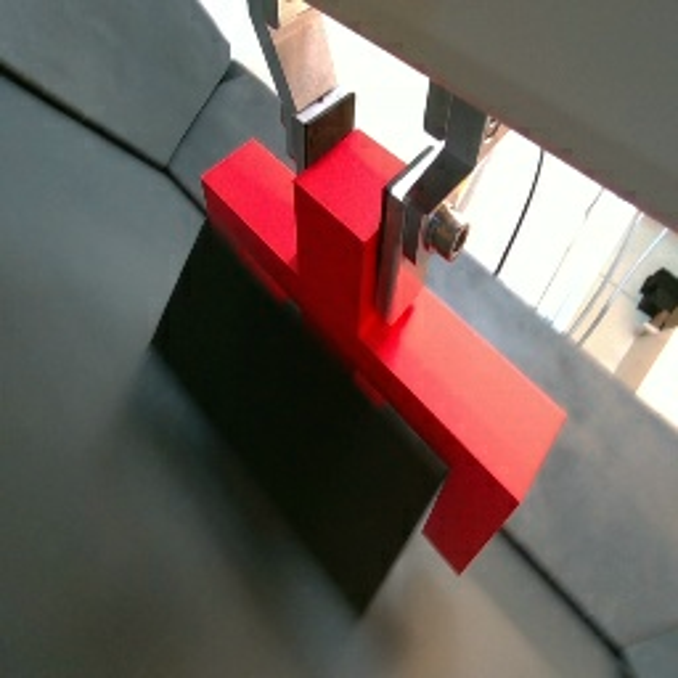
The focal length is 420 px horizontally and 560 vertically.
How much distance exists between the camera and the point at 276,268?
0.544 feet

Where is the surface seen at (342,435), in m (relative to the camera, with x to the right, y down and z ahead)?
(0.004, 0.024, 0.143)

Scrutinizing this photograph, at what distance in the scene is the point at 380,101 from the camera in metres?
2.268

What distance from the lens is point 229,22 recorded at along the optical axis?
1599 mm

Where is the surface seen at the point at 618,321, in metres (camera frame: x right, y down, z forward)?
(2.475, -0.130, 3.538)

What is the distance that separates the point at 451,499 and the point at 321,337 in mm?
64

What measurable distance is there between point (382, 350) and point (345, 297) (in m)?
0.019

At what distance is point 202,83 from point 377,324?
51.3 cm

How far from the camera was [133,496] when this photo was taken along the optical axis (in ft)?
0.366

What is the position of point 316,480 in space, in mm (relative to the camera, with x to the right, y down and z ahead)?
(-5, 37, 146)

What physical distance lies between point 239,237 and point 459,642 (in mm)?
156

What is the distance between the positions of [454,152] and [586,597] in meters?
0.325

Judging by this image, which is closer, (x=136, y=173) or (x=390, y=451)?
(x=390, y=451)

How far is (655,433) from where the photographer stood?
0.392 meters

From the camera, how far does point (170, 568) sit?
0.337ft

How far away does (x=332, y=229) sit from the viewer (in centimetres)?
12.6

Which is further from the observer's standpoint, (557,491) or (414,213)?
(557,491)

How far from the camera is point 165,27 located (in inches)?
19.15

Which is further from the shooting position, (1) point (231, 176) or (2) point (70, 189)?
(2) point (70, 189)

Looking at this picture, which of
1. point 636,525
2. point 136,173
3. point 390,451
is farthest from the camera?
point 136,173

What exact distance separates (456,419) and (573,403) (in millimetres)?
330

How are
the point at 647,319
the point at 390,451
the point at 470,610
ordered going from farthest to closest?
the point at 647,319 → the point at 470,610 → the point at 390,451

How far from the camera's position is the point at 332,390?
0.146 metres
